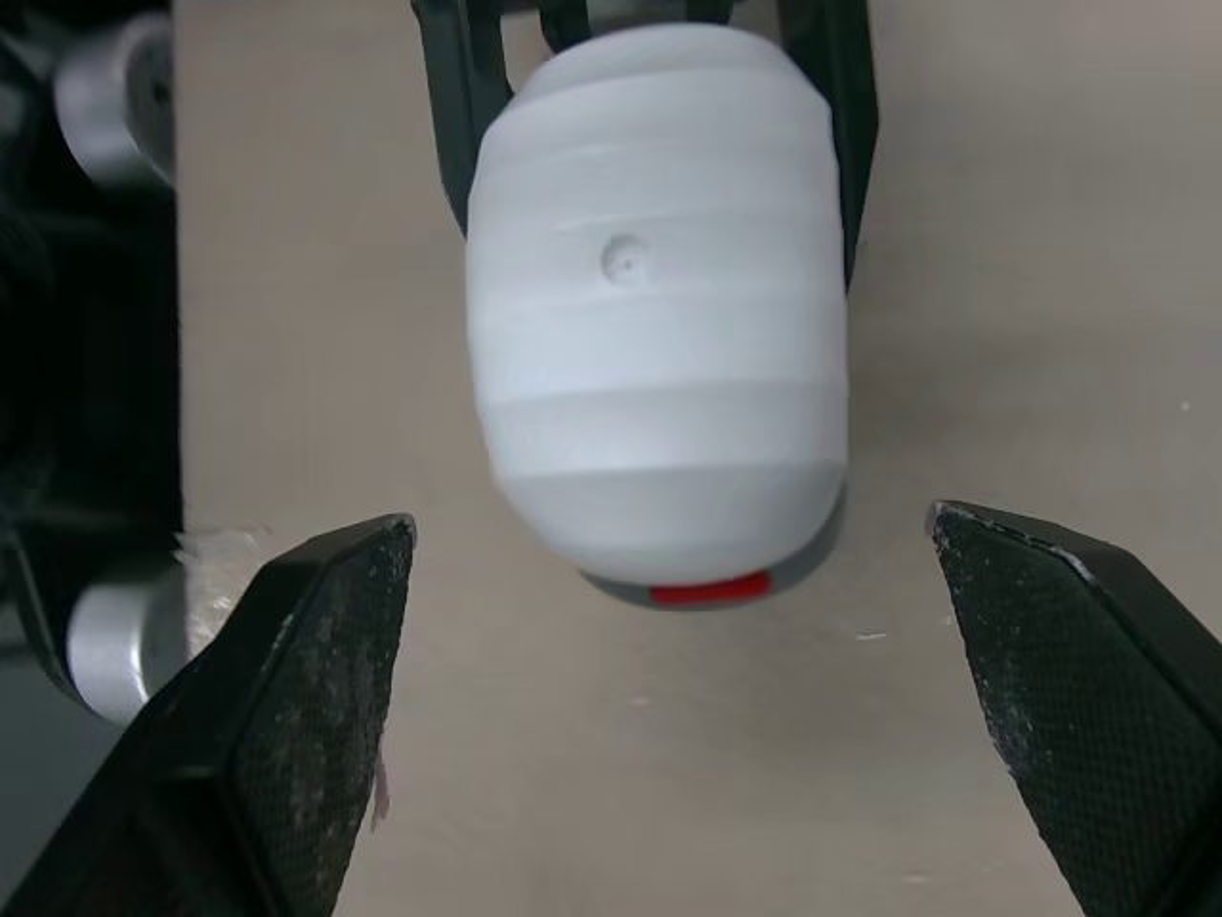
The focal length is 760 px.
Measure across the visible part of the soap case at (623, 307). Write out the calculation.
Physical span ≈ 5.7 cm
Edges: (466, 316), (845, 295)
Span in the image = √((845 - 466)² + (316 - 295)²) = 380 px
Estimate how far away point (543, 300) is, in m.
0.106
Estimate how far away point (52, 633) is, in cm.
30.4
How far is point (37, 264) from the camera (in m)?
0.312
